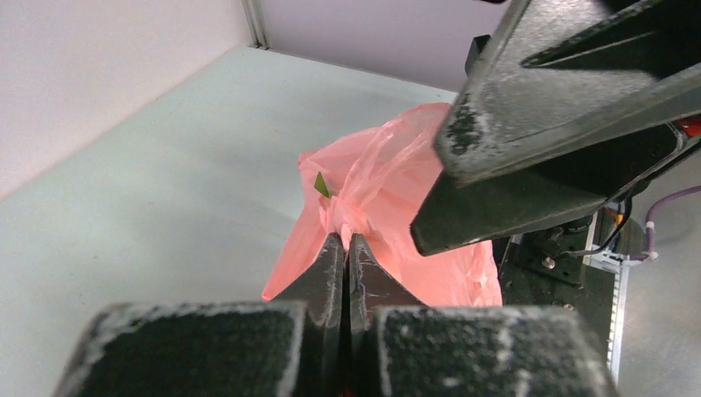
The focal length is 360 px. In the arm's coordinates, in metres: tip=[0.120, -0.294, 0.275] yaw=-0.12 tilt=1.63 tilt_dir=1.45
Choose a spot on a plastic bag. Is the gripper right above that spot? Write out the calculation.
Plastic bag: at (378, 167)
Going straight down, the gripper lands: below the picture
Gap right in the picture ≈ 0.014 m
Gap up in the picture ≈ 0.039 m
Picture right, in the arm's axes = (cos(yaw), sin(yaw)) = (cos(-0.12), sin(-0.12)) = (0.993, -0.120)
Picture up, in the arm's axes = (-sin(yaw), cos(yaw)) = (0.120, 0.993)
Move = gap right × picture right + gap up × picture up = 0.014 × (0.993, -0.120) + 0.039 × (0.120, 0.993) = (0.019, 0.037) m
Goal = tip + move = (0.120, -0.294) + (0.019, 0.037) = (0.139, -0.257) m
Length of the move = √(0.019² + 0.037²) = 0.042 m
Lined up (within 0.02 m)? 0.042 ≥ 0.02, so no
